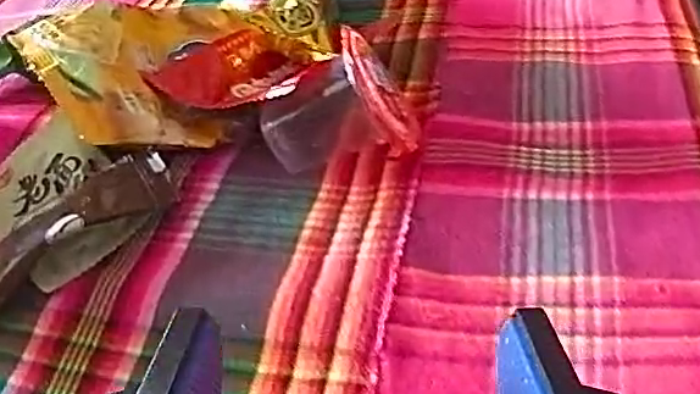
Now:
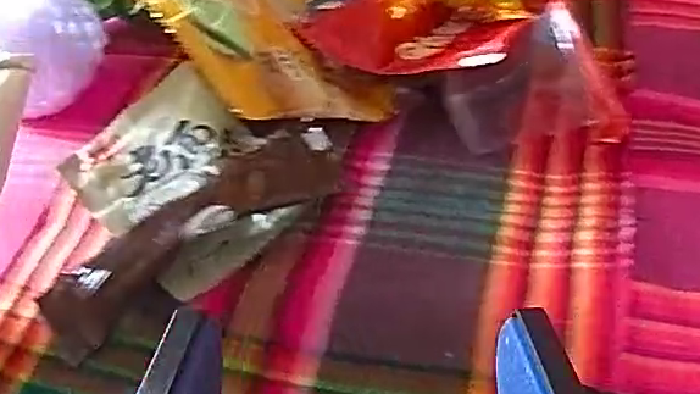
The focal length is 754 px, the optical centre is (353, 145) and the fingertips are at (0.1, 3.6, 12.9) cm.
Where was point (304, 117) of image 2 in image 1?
[144, 145]
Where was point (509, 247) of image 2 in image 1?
[309, 244]
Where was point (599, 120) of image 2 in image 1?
[384, 138]
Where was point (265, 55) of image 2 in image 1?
[113, 96]
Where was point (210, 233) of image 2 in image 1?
[67, 238]
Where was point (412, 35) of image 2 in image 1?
[247, 77]
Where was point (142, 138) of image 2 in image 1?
[28, 169]
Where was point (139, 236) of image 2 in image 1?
[14, 241]
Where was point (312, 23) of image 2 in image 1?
[162, 71]
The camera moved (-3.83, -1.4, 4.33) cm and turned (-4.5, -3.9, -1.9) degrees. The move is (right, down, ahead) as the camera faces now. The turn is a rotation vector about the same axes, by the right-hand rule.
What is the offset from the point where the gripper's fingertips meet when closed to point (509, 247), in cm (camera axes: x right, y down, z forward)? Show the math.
In image 1: (309, 244)
Lens distortion: small
Corrected for the turn = (309, 244) rotated by (4.5, 3.9, 1.9) degrees = (358, 183)
Parallax in x = 358 - 509 = -151 px
Pixels from centre = 358 - 353 = 5 px
Depth = (focal length × move right - pixels from centre × move ahead) / parallax = (754 × (-3.83) - 5 × 4.33) / (-151) = (-2887.82 - 21.65) / (-151) = -2909.47 / (-151) = 19.3 cm
Right of the camera = (x - centre x) × depth / focal length = (509 - 353) × 19.3 / 754 = 4.0 cm
Down from the camera = (y - centre y) × depth / focal length = (247 - 145) × 19.3 / 754 = 2.6 cm
Offset = (right, down, depth) - fingertips = (4.0, 2.6, 19.3) - (0.1, 3.6, 12.9) = (3.9, -1.0, 6.4) cm
Between the fingers? no
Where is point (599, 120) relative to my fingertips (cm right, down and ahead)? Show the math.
In image 1: (384, 138)
Lens distortion: small
Corrected for the turn = (384, 138) rotated by (4.5, 3.9, 1.9) degrees = (437, 80)
Parallax in x = 437 - 599 = -162 px
Pixels from centre = 437 - 353 = 84 px
Depth = (focal length × move right - pixels from centre × move ahead) / parallax = (754 × (-3.83) - 84 × 4.33) / (-162) = (-2887.82 - 363.72) / (-162) = -3251.54 / (-162) = 20.1 cm
Right of the camera ≈ 6.8 cm
Down from the camera ≈ -0.7 cm
Offset = (right, down, depth) - fingertips = (6.8, -0.7, 20.1) - (0.1, 3.6, 12.9) = (6.7, -4.3, 7.2) cm
Between the fingers? no
